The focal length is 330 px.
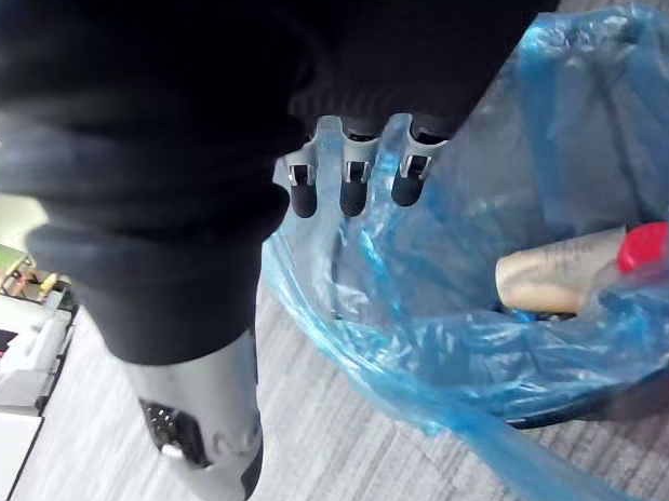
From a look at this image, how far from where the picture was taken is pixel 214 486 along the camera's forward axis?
0.062m

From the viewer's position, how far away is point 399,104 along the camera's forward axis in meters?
0.069

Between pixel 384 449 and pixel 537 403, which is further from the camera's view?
pixel 384 449

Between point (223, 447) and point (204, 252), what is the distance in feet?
0.128

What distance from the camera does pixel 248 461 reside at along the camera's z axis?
2.53 inches

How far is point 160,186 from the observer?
0.044 metres

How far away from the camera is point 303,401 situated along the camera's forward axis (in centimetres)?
57.0

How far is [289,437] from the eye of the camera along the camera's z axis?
0.558 meters

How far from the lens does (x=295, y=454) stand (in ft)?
1.744

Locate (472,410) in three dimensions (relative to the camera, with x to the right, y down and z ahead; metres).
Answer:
(0.062, 0.072, 0.145)

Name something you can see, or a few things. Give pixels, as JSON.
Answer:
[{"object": "red cap", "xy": [644, 246]}, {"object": "tan container", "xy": [558, 275]}]

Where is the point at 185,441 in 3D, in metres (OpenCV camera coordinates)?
(-0.028, 0.036, 0.058)

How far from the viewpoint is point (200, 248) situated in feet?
0.163

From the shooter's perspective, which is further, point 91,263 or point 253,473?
point 253,473
